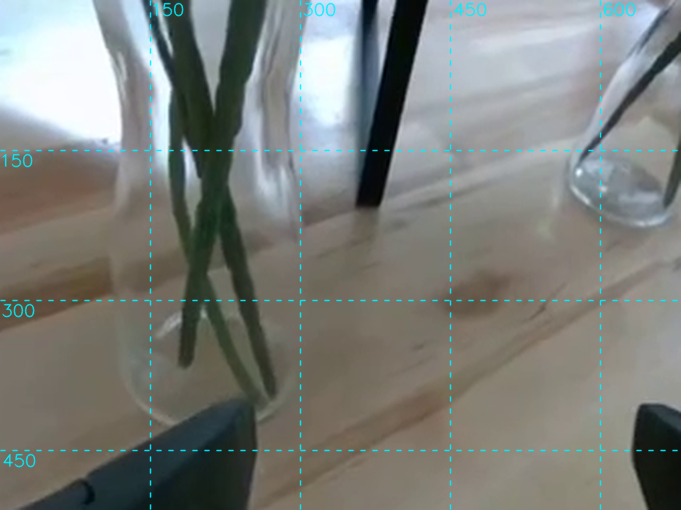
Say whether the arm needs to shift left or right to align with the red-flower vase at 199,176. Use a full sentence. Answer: The side of the gripper that the red-flower vase at 199,176 is on is the left.
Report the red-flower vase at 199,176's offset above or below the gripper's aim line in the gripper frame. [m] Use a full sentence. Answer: The gripper's vertical error to the red-flower vase at 199,176, expressed in its own frame, is 0.035 m up.
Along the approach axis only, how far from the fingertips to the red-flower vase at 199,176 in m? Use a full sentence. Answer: Only counting the approach direction, the red-flower vase at 199,176 is forward of the fingertip plane by 0.059 m.
